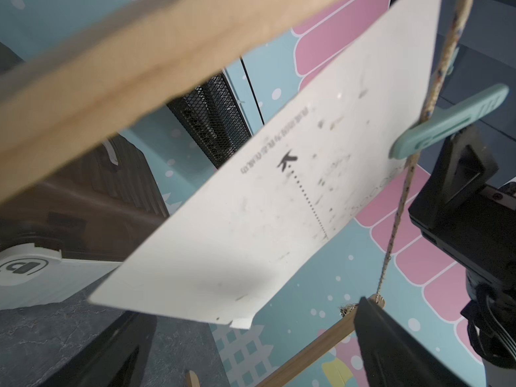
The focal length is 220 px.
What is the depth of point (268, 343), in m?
0.726
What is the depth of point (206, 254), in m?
0.078
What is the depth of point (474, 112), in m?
0.106
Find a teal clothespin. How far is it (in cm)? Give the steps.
Location: (451, 120)
Edges: (442, 109), (454, 132)
Apparent span = √((454 − 442)² + (132 − 109)²) = 26 px
Physical span ≈ 1.2 cm
Depth = focal length × physical span ÷ apparent span = 220 × 1.2 ÷ 26 = 10.2 cm
